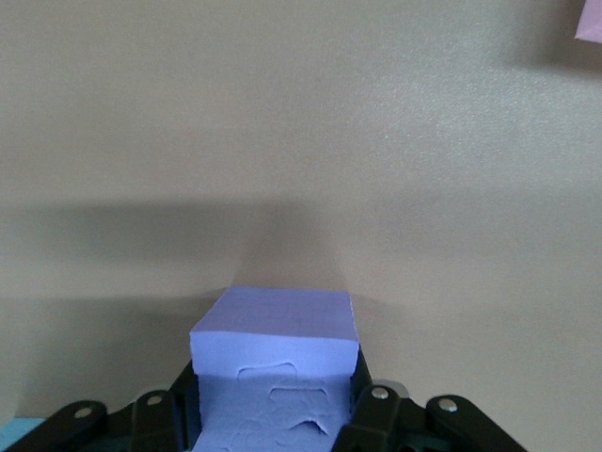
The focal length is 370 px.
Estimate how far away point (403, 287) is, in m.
0.18
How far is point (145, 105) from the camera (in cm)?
17.0
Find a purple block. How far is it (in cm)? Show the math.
Location: (275, 350)
Opposite edges: (195, 369), (354, 369)
Span in pixels = 354 - 195 = 159 px
True span ~ 5.7 cm
Distance = focal length * true span / span in pixels = 370 * 5.7 / 159 = 13.3 cm
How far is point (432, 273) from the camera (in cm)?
17.5
